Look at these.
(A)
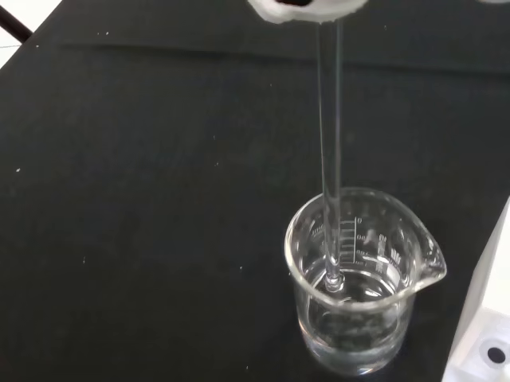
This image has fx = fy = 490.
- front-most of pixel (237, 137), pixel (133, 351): pixel (133, 351)
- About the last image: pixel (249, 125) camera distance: 17 inches
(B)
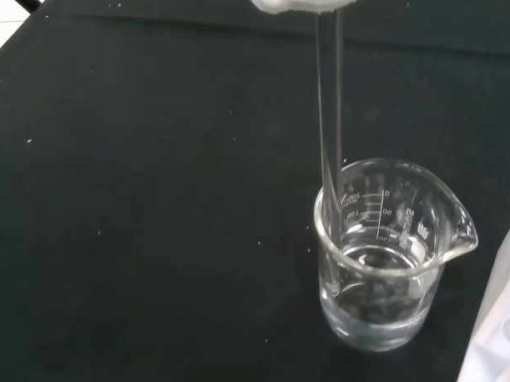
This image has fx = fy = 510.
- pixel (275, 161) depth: 16 inches
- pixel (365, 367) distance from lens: 12 inches
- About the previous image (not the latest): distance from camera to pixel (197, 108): 18 inches
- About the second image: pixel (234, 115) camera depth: 17 inches
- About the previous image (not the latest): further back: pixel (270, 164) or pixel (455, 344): pixel (270, 164)
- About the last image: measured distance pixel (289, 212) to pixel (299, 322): 3 inches
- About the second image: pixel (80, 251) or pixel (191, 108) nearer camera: pixel (80, 251)
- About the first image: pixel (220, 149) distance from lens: 16 inches
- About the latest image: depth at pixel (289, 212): 14 inches
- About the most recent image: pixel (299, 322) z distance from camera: 12 inches
